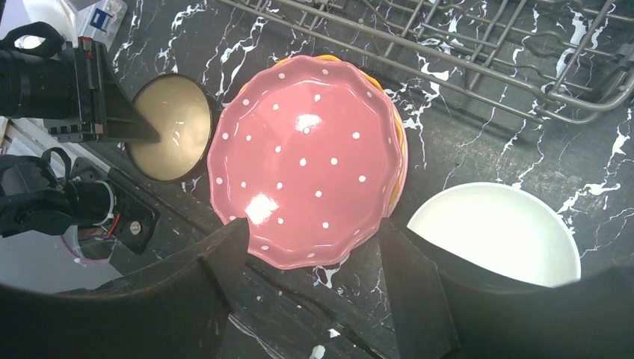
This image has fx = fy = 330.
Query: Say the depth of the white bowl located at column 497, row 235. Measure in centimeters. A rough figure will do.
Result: about 23 cm
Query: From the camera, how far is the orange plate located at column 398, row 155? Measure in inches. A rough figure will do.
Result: about 10 in
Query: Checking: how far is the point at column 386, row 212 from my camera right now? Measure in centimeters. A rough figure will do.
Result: about 26 cm
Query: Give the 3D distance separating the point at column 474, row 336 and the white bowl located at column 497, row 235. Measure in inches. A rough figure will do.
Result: about 8 in
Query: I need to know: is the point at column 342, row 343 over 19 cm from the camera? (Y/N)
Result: Y
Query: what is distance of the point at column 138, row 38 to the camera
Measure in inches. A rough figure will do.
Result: about 19 in
